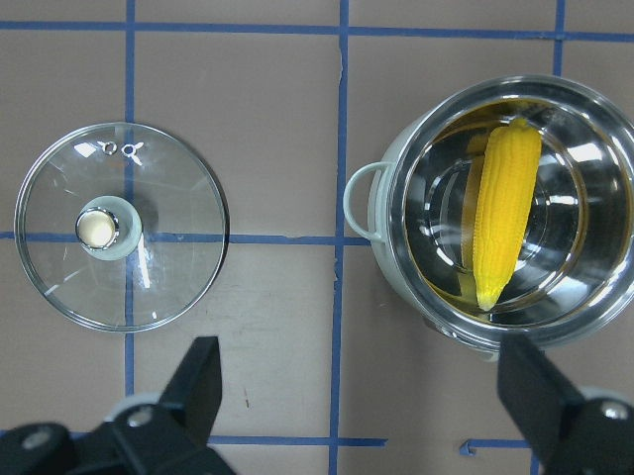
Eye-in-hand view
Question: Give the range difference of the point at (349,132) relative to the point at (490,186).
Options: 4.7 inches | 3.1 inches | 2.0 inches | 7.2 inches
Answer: 3.1 inches

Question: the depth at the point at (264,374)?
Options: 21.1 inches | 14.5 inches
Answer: 21.1 inches

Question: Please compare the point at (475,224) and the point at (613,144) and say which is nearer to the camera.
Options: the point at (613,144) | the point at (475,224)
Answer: the point at (613,144)

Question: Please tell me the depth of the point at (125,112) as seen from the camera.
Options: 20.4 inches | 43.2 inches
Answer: 20.4 inches

